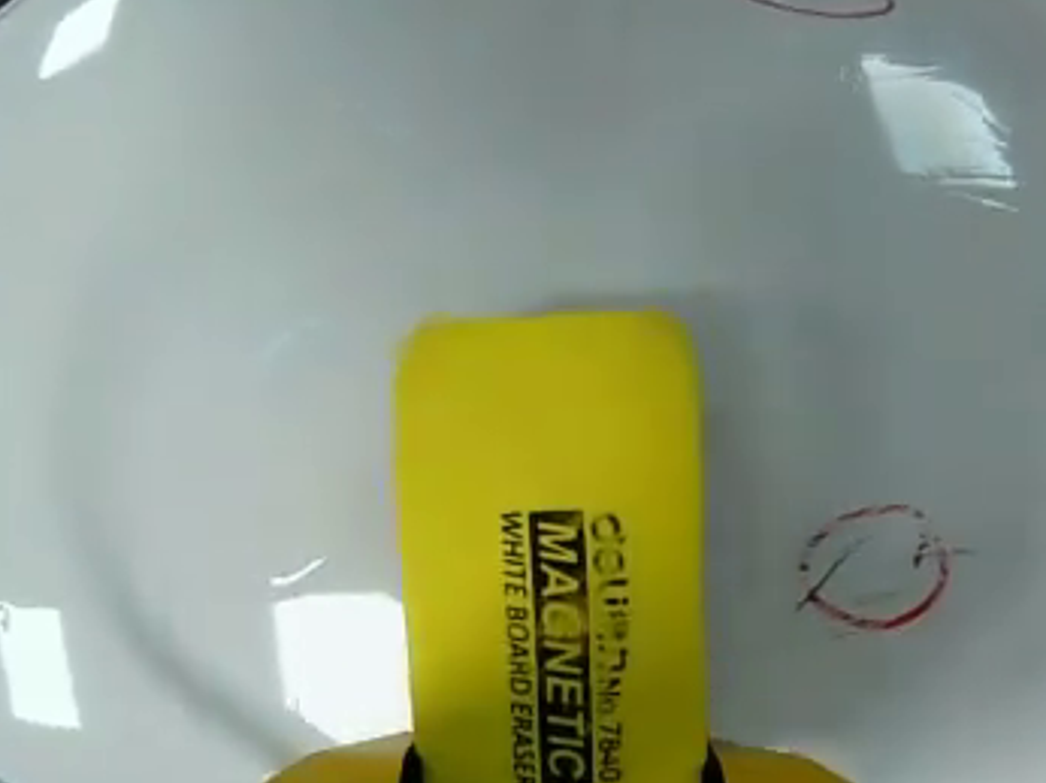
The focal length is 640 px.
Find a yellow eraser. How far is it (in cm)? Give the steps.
Position in the image: (542, 427)
Opposite edges: (409, 629), (702, 618)
Size in the image = √((702 - 409)² + (629 - 618)²) = 293 px
Real size ≈ 4.3 cm
Distance = focal length · real size / size in the image = 640 · 4.3 / 293 = 9.4 cm
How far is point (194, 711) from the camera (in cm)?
13.6
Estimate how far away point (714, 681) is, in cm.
12.7
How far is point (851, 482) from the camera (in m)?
0.126
